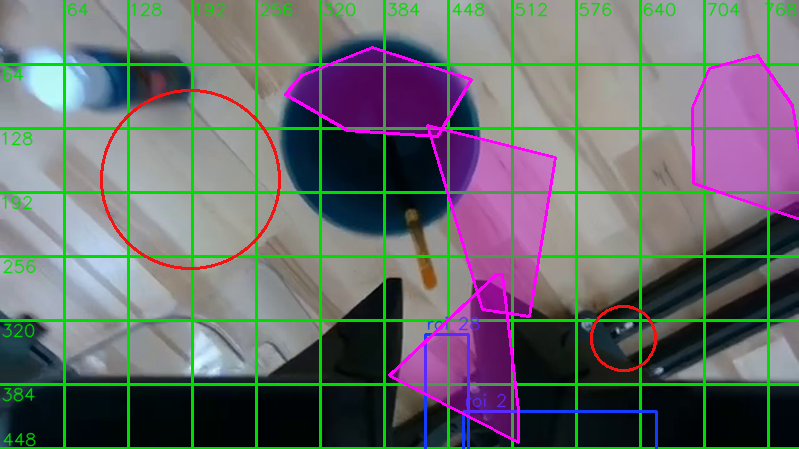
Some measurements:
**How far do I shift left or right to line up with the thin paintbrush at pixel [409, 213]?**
0.2 in left

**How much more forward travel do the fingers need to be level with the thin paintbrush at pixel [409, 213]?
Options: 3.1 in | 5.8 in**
3.1 in

